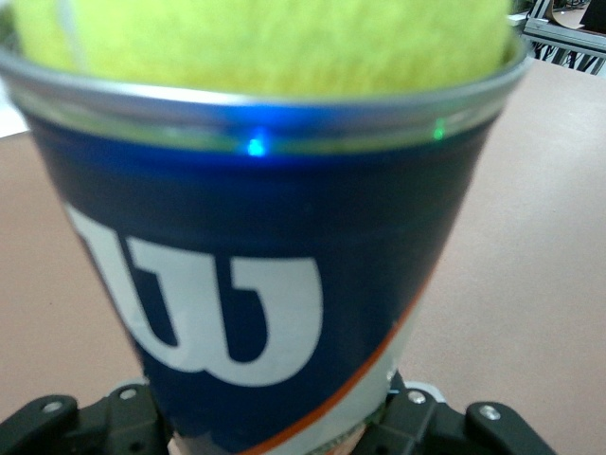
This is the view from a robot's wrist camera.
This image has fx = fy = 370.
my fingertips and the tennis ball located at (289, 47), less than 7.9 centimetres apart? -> Nope
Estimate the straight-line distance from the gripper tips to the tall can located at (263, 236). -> 5 inches
